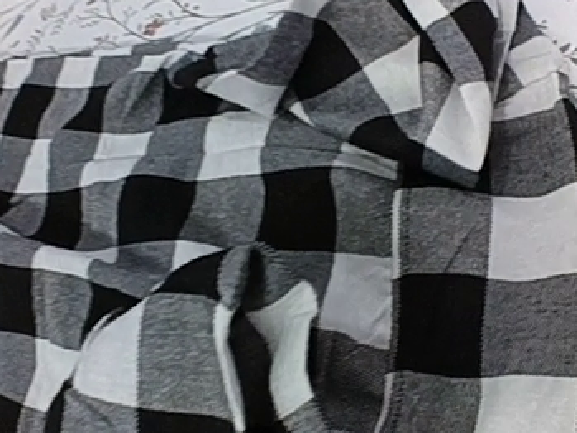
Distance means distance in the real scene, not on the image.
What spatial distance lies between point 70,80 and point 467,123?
26.5 centimetres

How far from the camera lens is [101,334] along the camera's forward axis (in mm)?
199

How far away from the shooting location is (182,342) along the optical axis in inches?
6.79

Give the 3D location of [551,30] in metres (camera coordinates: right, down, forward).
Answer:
(0.131, -0.093, 0.250)

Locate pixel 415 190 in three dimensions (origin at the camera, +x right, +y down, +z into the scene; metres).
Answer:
(0.053, -0.011, 0.231)

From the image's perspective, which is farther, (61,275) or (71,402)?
(61,275)

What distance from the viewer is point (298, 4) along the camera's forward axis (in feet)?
0.771

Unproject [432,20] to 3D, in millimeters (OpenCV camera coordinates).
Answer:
(61, -83, 225)

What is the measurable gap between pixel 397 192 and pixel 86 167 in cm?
18.3

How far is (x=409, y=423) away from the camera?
199 mm

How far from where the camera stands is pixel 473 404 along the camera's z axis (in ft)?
0.621

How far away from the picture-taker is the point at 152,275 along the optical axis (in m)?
0.257

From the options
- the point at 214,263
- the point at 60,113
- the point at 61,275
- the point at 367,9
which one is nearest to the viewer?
the point at 214,263

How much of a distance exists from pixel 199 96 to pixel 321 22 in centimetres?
9.0

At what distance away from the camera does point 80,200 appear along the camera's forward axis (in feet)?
1.020

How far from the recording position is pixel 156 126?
31.9 cm

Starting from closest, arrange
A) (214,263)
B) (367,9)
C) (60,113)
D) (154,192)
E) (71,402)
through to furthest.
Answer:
1. (214,263)
2. (71,402)
3. (367,9)
4. (154,192)
5. (60,113)

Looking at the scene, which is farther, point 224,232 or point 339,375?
point 224,232

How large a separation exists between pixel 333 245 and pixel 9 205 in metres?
0.226

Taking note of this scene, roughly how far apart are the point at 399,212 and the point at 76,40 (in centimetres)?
30.3

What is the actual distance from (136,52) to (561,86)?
0.819ft

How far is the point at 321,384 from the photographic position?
0.217 metres

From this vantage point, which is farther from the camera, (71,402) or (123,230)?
(123,230)
